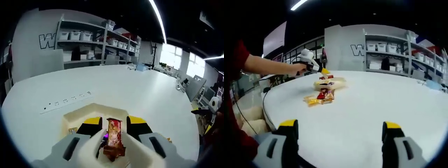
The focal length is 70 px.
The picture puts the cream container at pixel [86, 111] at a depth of 21 centimeters.
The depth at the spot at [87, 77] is 53 centimeters.
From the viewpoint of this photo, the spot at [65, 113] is 16 centimeters away.
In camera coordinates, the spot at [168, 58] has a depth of 384 centimeters.
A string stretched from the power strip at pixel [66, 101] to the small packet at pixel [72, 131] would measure 16 centimeters.
